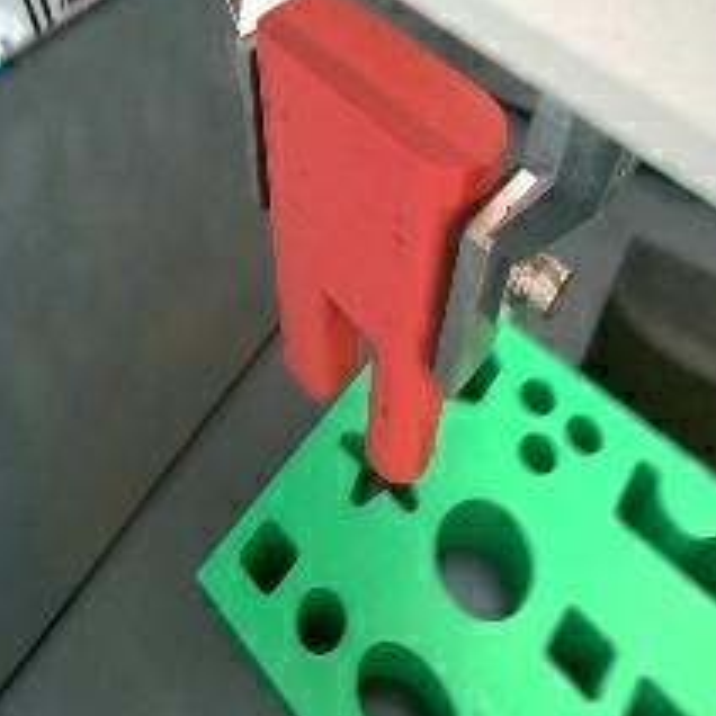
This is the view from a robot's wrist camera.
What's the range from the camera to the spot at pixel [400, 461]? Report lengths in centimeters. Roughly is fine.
around 18 cm
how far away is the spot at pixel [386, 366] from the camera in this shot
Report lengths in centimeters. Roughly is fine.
around 15 cm
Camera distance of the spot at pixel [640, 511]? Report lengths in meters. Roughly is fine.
around 0.33 m
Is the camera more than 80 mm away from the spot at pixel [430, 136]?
yes
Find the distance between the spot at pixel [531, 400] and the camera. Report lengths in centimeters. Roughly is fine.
around 36 cm
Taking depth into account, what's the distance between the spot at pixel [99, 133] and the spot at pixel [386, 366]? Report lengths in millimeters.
around 285 mm
